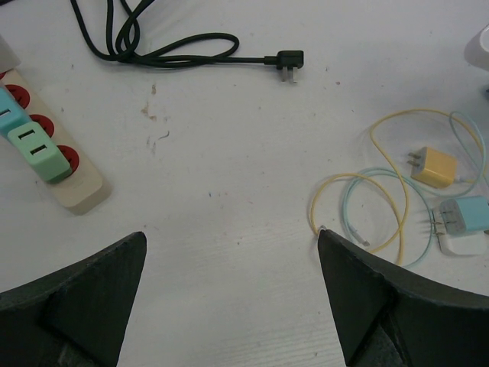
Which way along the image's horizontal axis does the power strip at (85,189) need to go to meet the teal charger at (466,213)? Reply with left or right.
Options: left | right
right
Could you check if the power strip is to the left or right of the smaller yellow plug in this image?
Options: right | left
left
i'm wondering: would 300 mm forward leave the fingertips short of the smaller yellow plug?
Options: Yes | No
No
